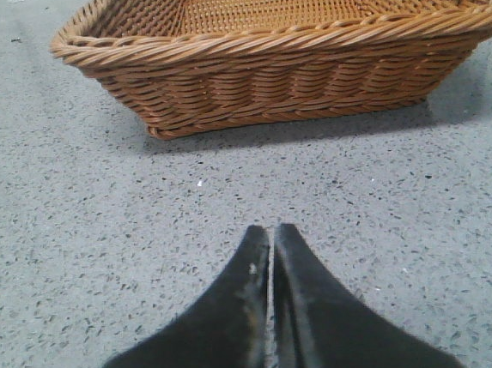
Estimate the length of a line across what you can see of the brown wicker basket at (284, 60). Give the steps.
True size ≈ 21.2 cm
Edges: (51, 53), (471, 53)
Size in the image = 471 - 51 = 420 px
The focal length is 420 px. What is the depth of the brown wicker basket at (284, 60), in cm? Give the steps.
Distance from the camera = focal length * true size / size in the image = 420 * 21.2 / 420 = 21.2 cm
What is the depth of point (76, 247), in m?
0.188
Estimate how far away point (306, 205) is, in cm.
19.8
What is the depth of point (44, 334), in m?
0.154
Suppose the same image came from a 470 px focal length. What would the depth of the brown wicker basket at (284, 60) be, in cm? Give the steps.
Distance from the camera = focal length * true size / size in the image = 470 * 21.2 / 420 = 23.7 cm
